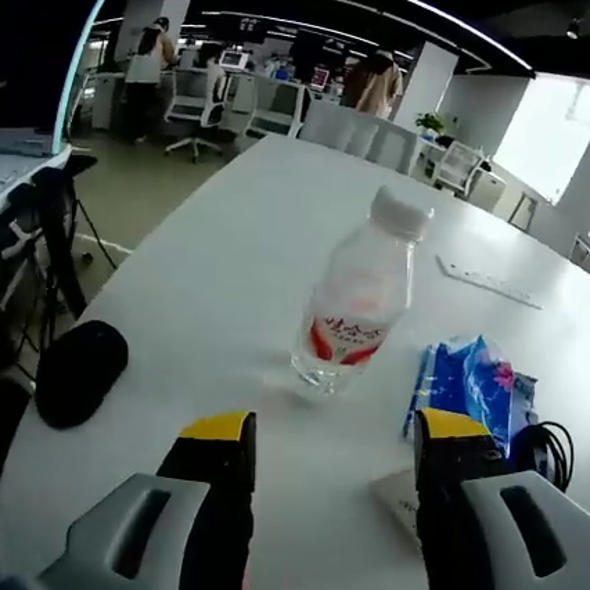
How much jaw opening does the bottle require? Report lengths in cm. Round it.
5 centimetres.

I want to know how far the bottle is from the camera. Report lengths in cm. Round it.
16 centimetres.

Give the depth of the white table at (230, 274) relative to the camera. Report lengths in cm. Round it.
31 centimetres.

